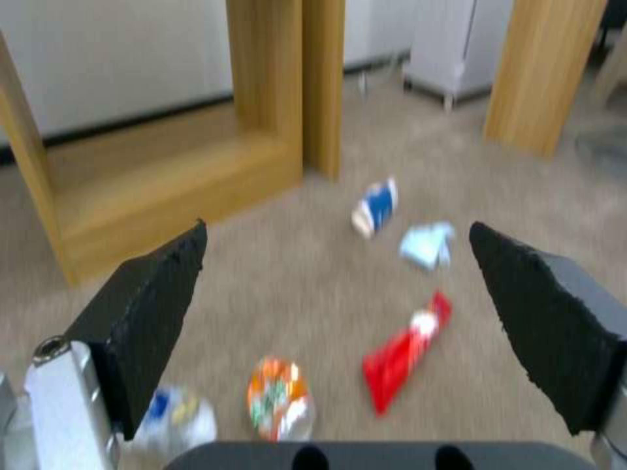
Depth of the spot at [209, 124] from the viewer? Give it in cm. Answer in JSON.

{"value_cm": 96.4}

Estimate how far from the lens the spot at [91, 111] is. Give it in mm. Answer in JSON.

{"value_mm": 1056}

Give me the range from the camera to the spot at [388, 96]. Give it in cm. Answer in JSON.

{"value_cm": 146.0}

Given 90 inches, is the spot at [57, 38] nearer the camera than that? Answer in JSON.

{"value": true}

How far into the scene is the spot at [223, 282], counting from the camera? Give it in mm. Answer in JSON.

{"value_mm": 640}

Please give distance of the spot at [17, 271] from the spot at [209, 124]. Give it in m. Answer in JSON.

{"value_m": 0.534}

